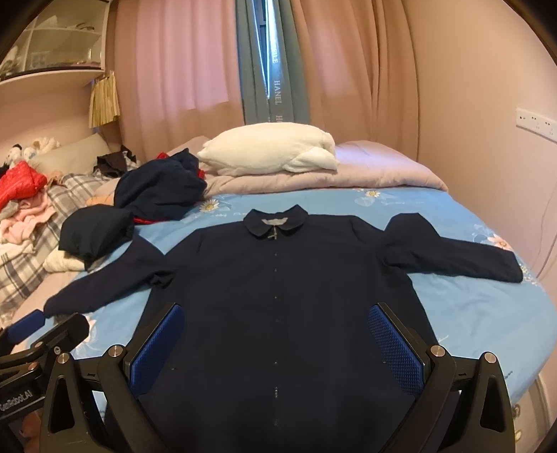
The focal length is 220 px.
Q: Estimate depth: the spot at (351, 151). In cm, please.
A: 108.0
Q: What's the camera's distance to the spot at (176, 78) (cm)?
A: 119.6
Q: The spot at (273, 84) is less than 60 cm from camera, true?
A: No
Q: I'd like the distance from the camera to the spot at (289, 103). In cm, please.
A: 132.1
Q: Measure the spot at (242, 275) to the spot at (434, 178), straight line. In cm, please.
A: 88.0
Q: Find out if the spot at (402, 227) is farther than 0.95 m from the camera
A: No
